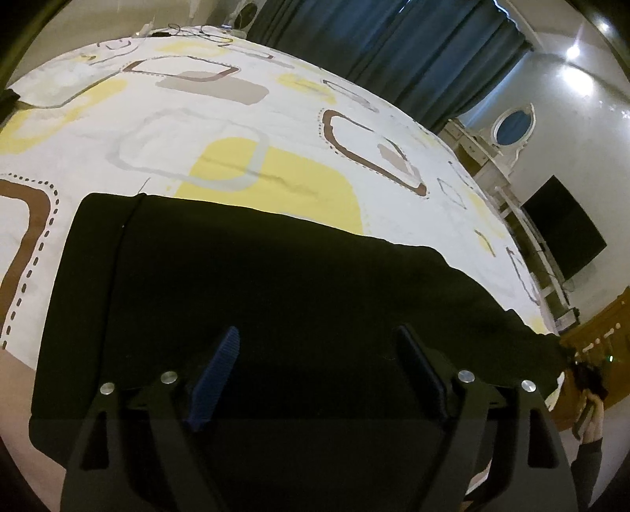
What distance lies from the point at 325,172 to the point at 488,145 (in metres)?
3.030

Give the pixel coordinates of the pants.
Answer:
[256, 284]

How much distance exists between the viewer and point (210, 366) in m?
0.078

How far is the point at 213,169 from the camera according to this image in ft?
0.653

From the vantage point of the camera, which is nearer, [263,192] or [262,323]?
[262,323]

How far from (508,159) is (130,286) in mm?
3119

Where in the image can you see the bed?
(221, 130)

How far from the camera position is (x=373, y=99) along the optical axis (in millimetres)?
1040

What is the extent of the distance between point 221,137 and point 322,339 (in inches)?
9.49

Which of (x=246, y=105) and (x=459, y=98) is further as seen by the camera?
(x=459, y=98)

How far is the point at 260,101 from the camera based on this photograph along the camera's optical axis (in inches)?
13.65

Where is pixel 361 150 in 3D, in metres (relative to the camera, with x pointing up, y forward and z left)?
(0.205, 0.401, -0.082)

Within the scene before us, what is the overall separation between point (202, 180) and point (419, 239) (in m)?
0.271

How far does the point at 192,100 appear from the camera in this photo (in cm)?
26.0

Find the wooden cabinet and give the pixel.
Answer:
(599,335)

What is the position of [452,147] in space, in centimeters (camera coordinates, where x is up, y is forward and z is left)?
(139.5, 234.6, -164.8)

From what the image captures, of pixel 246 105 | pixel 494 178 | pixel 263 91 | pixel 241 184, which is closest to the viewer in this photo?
pixel 241 184

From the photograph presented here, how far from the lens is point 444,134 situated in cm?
251.1

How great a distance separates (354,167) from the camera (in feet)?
1.106

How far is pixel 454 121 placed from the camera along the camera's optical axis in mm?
2355
